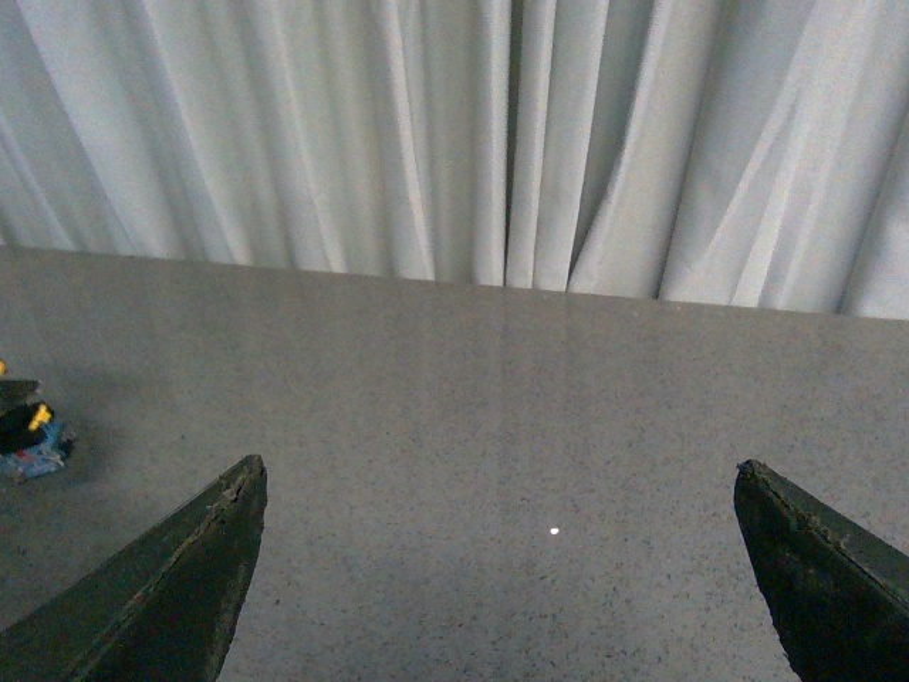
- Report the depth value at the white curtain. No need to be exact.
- Somewhere near 20 in.
